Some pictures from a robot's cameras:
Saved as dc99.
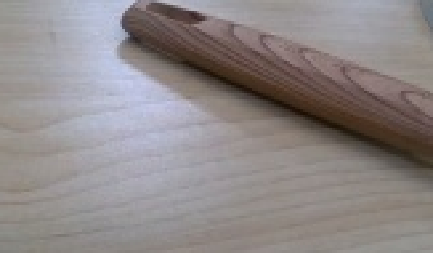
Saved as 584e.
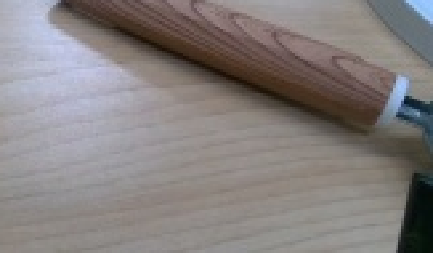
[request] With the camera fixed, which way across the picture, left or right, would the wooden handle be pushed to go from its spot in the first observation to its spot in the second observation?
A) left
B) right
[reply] A) left
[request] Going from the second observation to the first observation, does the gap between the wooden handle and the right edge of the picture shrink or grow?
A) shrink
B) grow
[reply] A) shrink
